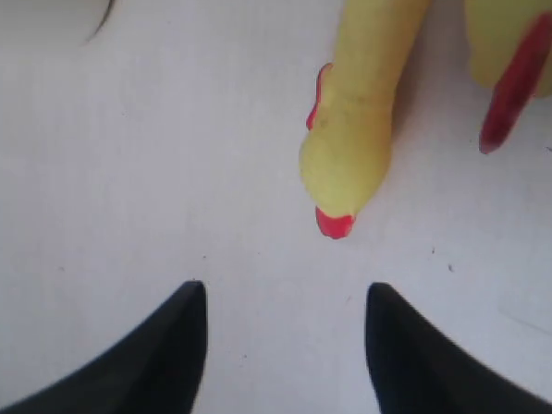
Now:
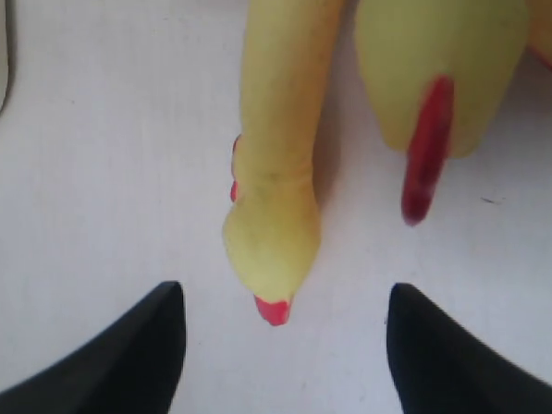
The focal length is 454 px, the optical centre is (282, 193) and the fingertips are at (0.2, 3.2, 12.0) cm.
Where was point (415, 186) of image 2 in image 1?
[502, 109]
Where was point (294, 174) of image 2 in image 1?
[379, 100]
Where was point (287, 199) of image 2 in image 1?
[368, 123]
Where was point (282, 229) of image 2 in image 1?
[359, 150]
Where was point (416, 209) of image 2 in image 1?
[496, 134]
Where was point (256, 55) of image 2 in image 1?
out of view
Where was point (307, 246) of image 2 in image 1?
[377, 169]
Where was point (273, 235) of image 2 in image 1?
[350, 154]
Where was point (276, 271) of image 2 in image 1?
[346, 187]
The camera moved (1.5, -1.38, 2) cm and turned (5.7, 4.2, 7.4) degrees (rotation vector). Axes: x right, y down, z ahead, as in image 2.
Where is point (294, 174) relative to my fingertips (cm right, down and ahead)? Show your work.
In image 1: (379, 100)
Lens distortion: small
Corrected for the turn = (379, 100) rotated by (-5.7, -4.2, -7.4) degrees = (334, 138)
Shift in x = 334 - 294 = 40 px
Pixels from centre = 334 - 282 = 52 px
Depth = (focal length * move right - pixels from centre * move ahead) / shift = (454 * 1.5 - 52 * 2) / 40 = (681 - 104) / 40 = 577 / 40 = 14.4 cm
Right of the camera = (x - centre x) * depth / focal length = (294 - 282) * 14.4 / 454 = 0.4 cm
Down from the camera = (y - centre y) * depth / focal length = (174 - 193) * 14.4 / 454 = -0.6 cm
Offset = (right, down, depth) - fingertips = (0.4, -0.6, 14.4) - (0.2, 3.2, 12.0) = (0.2, -3.8, 2.4) cm
Is that point where the fingertips would close? no
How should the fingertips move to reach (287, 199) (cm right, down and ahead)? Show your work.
In image 1: (368, 123)
Lens distortion: small
Corrected for the turn = (368, 123) rotated by (-5.7, -4.2, -7.4) degrees = (327, 161)
Shift in x = 327 - 287 = 40 px
Pixels from centre = 327 - 282 = 45 px
Depth = (focal length * move right - pixels from centre * move ahead) / shift = (454 * 1.5 - 45 * 2) / 40 = (681 - 90) / 40 = 591 / 40 = 14.8 cm
Right of the camera = (x - centre x) * depth / focal length = (287 - 282) * 14.8 / 454 = 0.2 cm
Down from the camera = (y - centre y) * depth / focal length = (199 - 193) * 14.8 / 454 = 0.2 cm
Offset = (right, down, depth) - fingertips = (0.2, 0.2, 14.8) - (0.2, 3.2, 12.0) = (0.0, -3.0, 2.8) cm
Is that point where the fingertips would close? no
